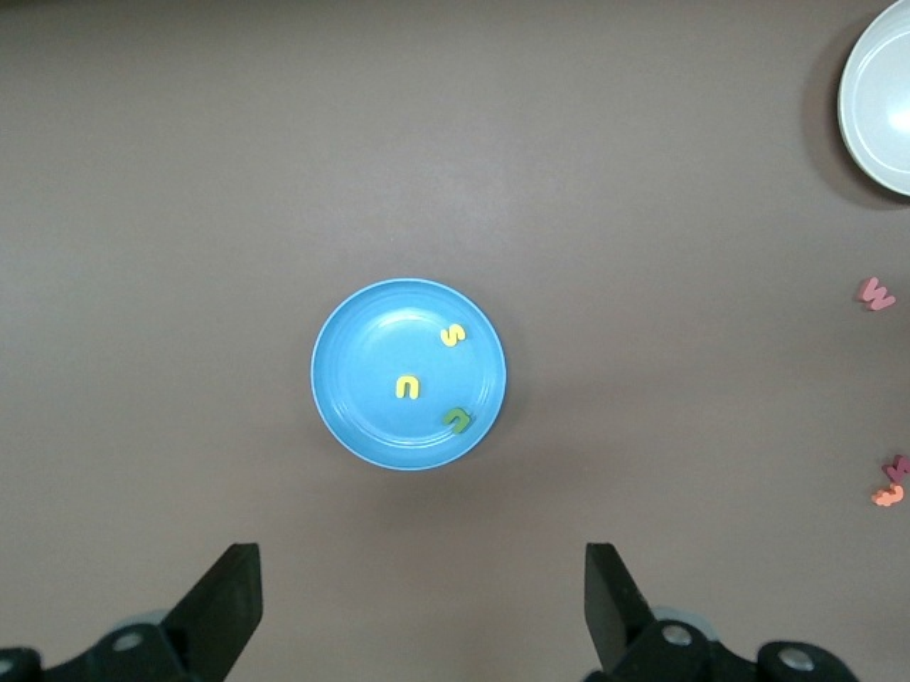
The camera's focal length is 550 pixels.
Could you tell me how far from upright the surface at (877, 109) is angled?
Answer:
89 deg
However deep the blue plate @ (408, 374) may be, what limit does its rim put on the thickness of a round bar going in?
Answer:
186 mm
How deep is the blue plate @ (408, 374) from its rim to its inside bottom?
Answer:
19 mm
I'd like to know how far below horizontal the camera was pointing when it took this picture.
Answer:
85 deg
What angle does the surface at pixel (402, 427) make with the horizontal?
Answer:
5 deg
